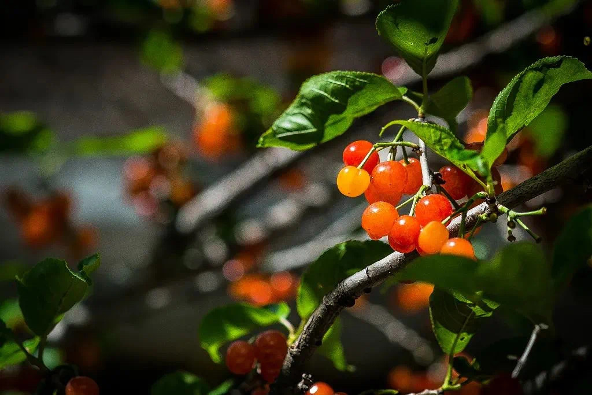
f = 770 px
1. I want the one farther from the camera, the green leaf @ 492,278 or the sunlit leaf @ 329,107.
1) the green leaf 2) the sunlit leaf
2
2. I'd like the distance from the camera to the cluster of cherries @ 408,183.
1) 21.6 centimetres 2) 12.5 centimetres 3) 37.2 centimetres 4) 7.3 centimetres
1
3. How far off is the surface at 381,224 from whoever took this picture?
1) 19.9 centimetres 2) 31.3 centimetres
1
4. Give the 3D distance separating the cluster of cherries @ 408,183 and the green leaf @ 492,278.
1) 1.1 centimetres 2) 5.2 centimetres 3) 2.4 centimetres
2
